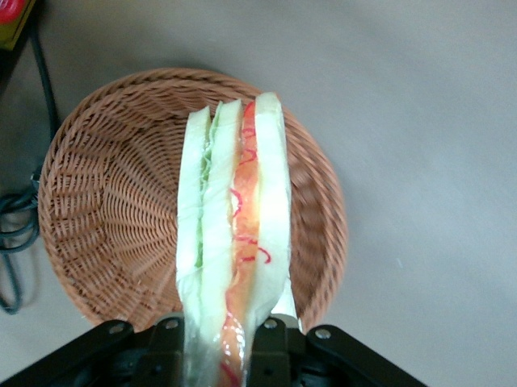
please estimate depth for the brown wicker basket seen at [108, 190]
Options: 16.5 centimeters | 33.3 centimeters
33.3 centimeters
